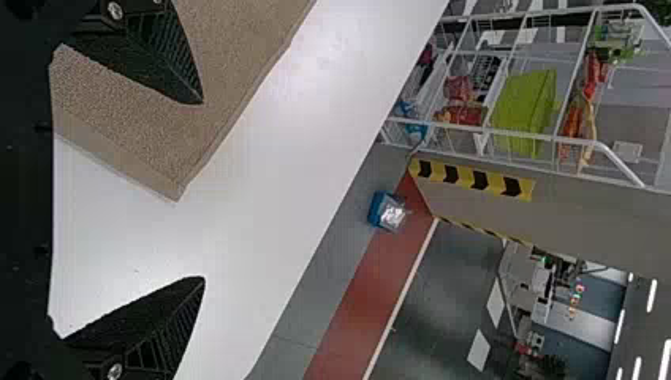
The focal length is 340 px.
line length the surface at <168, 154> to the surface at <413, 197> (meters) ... 2.418
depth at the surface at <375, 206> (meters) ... 2.135
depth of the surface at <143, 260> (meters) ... 0.314
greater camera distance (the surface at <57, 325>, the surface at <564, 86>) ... surface at <564, 86>
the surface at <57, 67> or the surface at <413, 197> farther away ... surface at <413, 197>
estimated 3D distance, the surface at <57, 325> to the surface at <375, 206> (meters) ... 1.915
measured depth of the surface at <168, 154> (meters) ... 0.313
